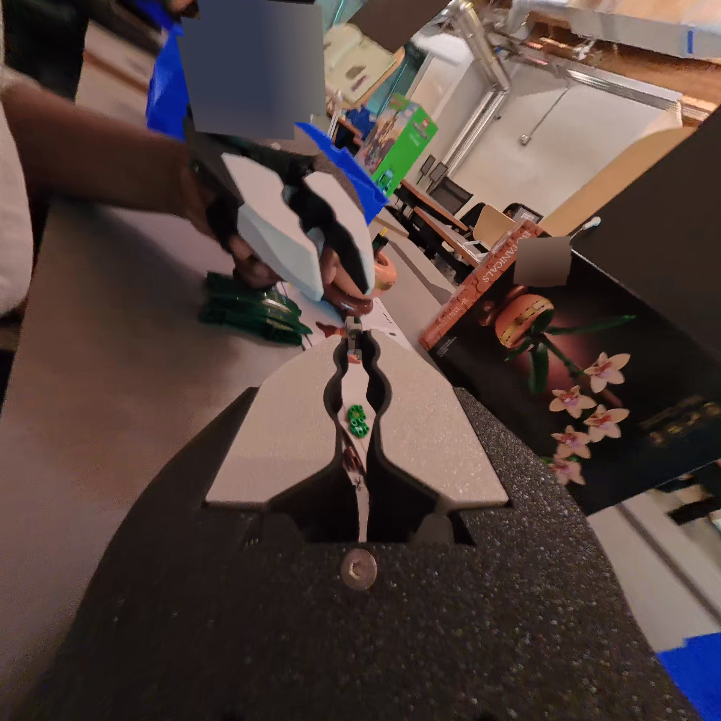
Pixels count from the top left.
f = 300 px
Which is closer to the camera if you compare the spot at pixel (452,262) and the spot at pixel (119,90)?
spot at pixel (119,90)
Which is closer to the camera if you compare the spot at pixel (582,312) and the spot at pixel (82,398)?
spot at pixel (82,398)
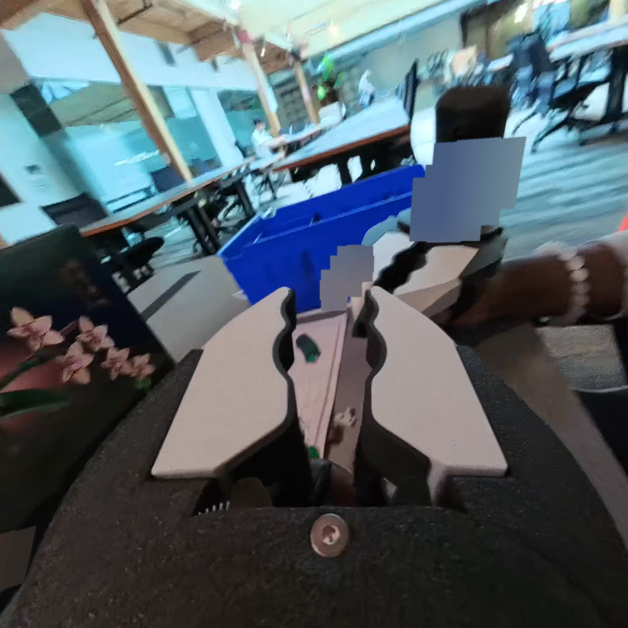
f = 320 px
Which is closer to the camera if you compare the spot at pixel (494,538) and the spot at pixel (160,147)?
spot at pixel (494,538)
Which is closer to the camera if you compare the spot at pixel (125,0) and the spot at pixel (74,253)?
spot at pixel (74,253)
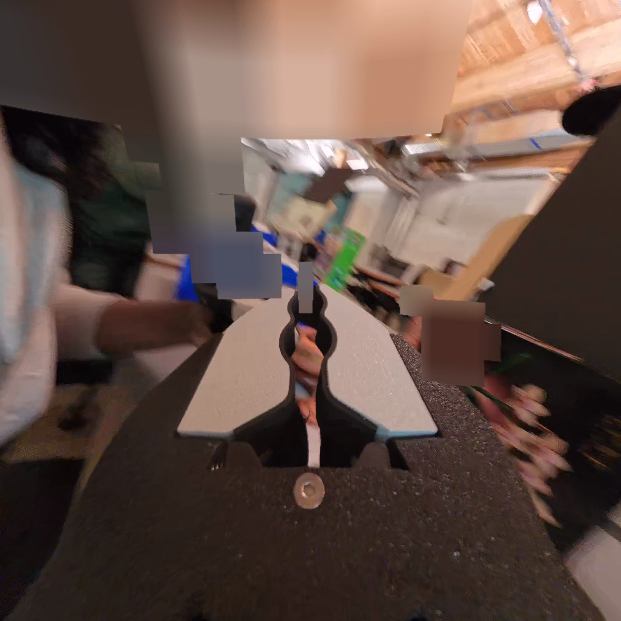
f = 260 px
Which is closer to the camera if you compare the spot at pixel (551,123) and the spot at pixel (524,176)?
spot at pixel (551,123)
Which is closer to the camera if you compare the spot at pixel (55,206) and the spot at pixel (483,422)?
spot at pixel (483,422)
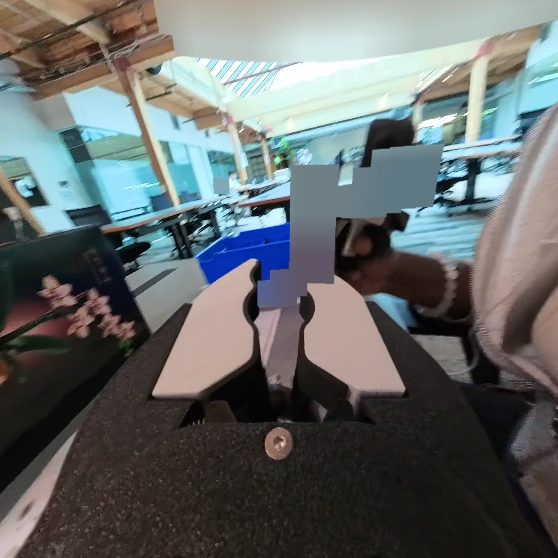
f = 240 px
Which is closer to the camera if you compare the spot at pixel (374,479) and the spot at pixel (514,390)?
spot at pixel (374,479)
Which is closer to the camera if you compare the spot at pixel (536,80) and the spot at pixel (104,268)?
spot at pixel (104,268)
